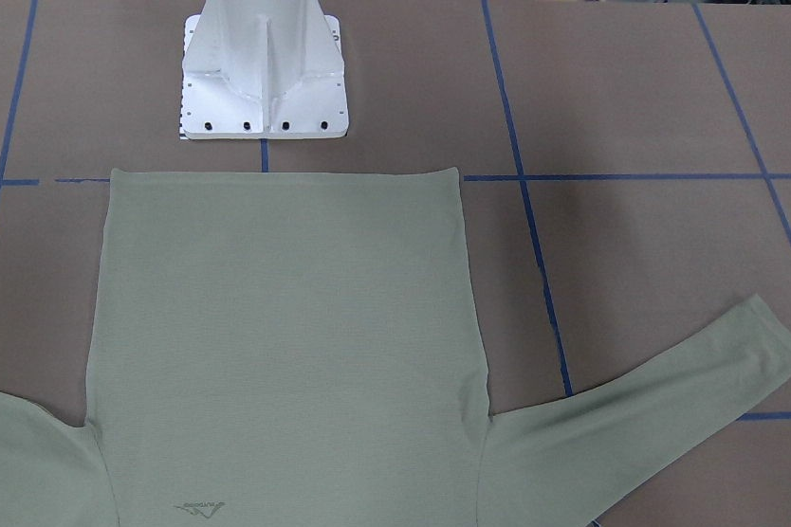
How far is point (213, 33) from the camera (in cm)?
98.9
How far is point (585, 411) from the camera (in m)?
0.85
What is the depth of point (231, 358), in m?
0.87
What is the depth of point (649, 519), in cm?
81.0
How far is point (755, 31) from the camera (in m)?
1.20
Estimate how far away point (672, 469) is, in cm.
83.8
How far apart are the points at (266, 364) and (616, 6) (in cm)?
94.6
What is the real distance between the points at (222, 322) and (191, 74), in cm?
44.7
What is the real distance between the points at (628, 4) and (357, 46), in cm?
51.6
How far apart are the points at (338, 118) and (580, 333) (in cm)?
49.5
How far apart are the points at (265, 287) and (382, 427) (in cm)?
25.5
